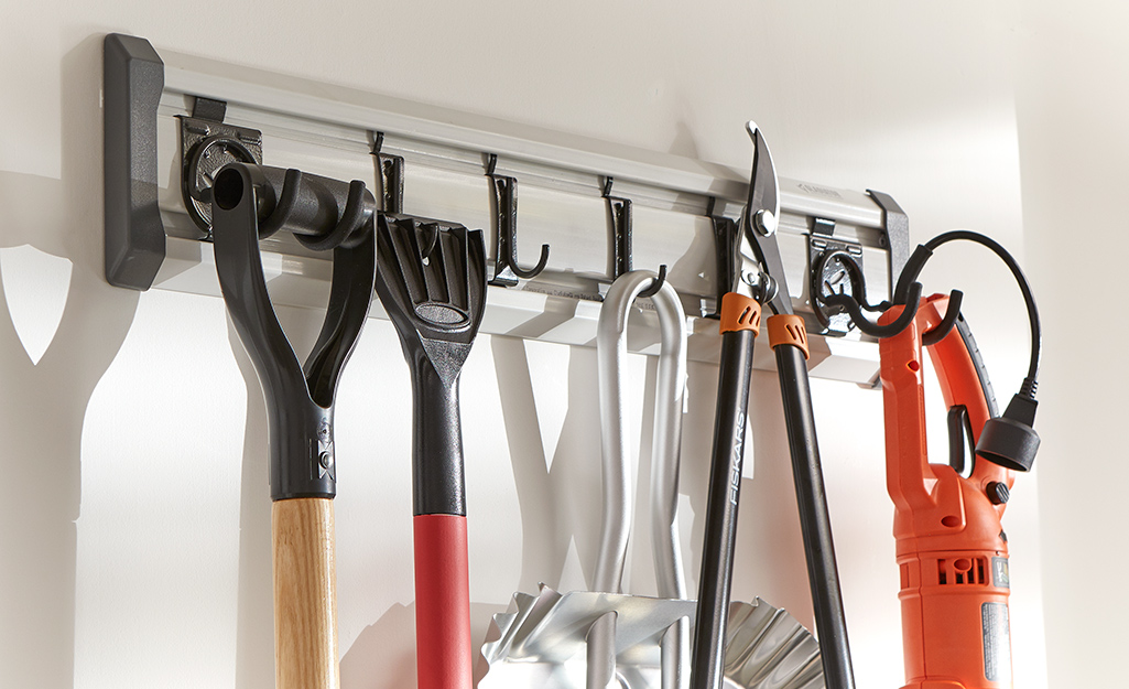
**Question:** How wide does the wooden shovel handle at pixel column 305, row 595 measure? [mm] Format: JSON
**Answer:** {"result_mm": 41}

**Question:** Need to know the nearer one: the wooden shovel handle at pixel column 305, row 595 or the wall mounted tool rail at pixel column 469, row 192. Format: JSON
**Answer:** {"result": "wooden shovel handle"}

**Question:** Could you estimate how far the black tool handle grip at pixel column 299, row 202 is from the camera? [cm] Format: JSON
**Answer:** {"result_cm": 126.9}

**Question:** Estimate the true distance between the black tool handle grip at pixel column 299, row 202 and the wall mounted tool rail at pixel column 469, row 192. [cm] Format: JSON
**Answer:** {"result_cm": 21.1}

